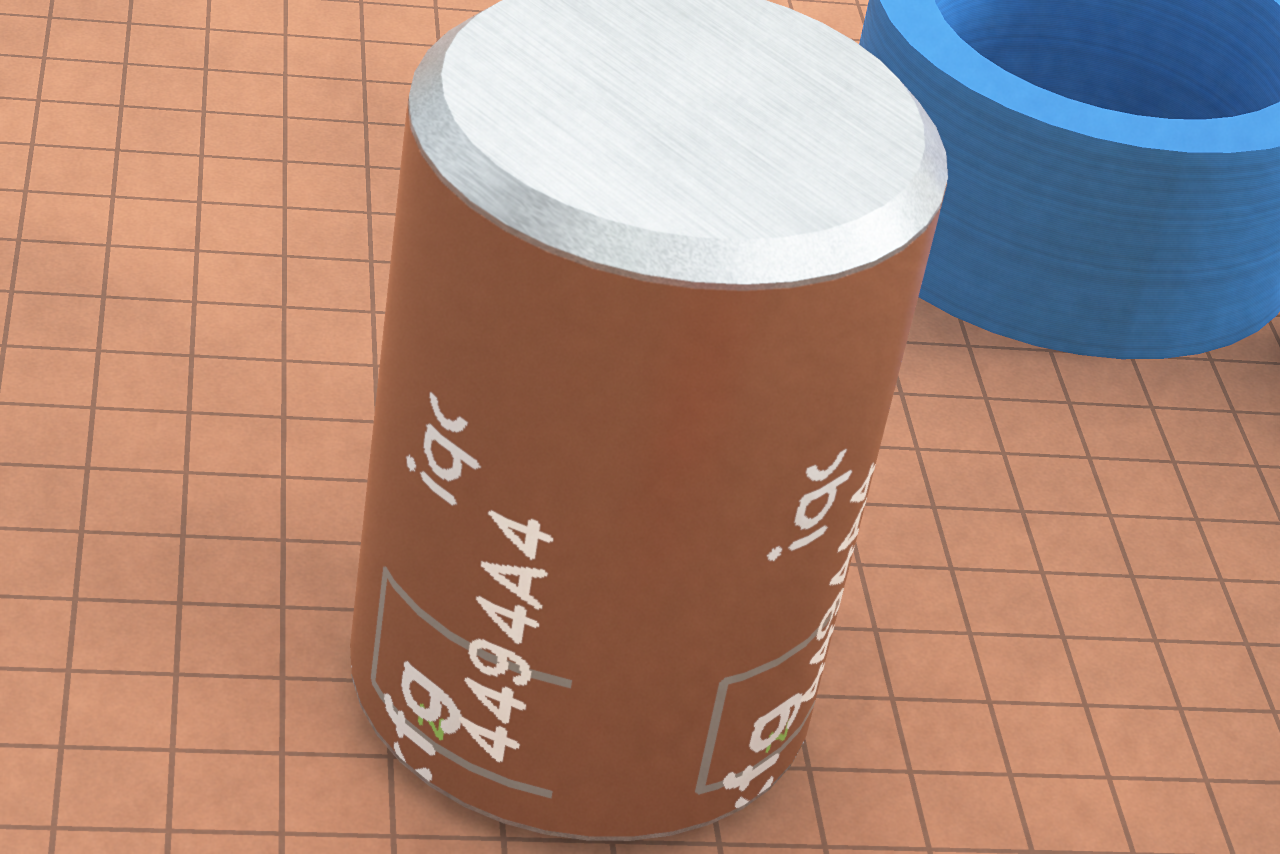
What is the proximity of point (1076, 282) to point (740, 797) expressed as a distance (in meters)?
0.153

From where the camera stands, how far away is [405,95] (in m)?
0.562

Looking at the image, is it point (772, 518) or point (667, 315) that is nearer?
point (667, 315)

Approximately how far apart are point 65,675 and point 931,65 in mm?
202

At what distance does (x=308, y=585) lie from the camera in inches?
17.29

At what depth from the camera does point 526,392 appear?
352 millimetres

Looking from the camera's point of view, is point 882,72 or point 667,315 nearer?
point 667,315

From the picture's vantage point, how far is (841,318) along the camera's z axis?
1.143 feet

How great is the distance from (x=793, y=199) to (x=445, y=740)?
10.2 centimetres

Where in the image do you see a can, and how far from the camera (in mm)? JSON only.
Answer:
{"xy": [631, 401], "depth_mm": 348}

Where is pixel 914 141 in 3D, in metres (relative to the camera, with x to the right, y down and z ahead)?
(0.037, -0.039, 0.362)

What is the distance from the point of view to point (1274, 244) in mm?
521

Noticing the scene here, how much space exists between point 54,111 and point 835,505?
23.0cm

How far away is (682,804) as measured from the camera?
1.304ft

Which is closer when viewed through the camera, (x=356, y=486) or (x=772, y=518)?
(x=772, y=518)

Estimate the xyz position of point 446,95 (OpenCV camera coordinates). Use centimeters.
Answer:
(-2.6, -4.4, 35.4)

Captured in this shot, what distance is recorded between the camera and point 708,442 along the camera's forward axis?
1.156ft

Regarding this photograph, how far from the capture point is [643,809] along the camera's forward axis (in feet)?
1.297
